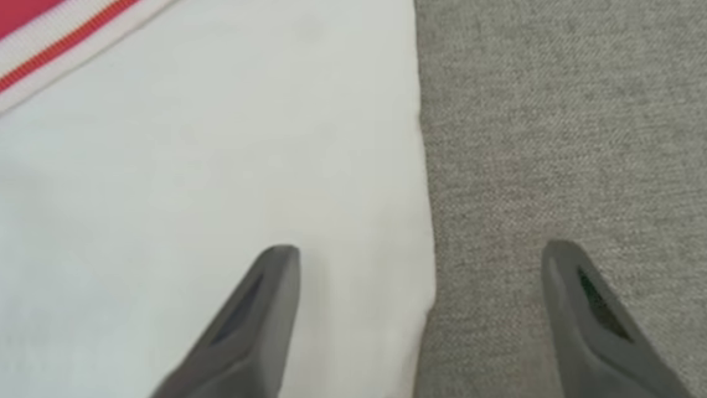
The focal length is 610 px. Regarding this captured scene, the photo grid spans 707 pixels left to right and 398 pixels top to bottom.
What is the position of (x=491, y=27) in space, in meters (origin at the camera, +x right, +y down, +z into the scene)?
(0.034, -0.041, 0.147)

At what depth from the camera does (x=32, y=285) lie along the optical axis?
0.143 m

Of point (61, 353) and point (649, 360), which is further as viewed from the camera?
point (61, 353)

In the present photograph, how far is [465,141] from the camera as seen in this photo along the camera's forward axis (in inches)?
5.38

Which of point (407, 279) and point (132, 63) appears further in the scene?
point (132, 63)

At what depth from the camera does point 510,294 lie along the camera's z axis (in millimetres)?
122

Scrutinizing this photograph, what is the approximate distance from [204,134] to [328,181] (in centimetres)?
3.1

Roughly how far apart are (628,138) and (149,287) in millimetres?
110

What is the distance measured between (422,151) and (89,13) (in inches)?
3.46

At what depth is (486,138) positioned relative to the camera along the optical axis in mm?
136

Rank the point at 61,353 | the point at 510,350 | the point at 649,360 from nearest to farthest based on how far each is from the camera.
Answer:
the point at 649,360, the point at 510,350, the point at 61,353

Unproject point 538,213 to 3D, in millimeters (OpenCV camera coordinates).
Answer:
(40, 3, 127)

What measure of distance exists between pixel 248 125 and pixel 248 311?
5.8 centimetres

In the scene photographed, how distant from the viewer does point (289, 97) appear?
146mm

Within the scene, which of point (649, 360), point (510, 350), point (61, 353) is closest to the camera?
point (649, 360)

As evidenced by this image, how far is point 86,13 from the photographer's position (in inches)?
6.26

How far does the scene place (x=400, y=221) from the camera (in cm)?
13.1

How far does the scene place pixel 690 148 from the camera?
12.5 centimetres

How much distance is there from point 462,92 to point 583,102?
0.091 feet

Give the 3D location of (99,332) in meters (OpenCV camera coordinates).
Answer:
(-0.054, 0.029, 0.138)

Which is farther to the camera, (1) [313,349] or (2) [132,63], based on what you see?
(2) [132,63]

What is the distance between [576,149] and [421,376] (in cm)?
6.0

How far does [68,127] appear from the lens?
0.496ft
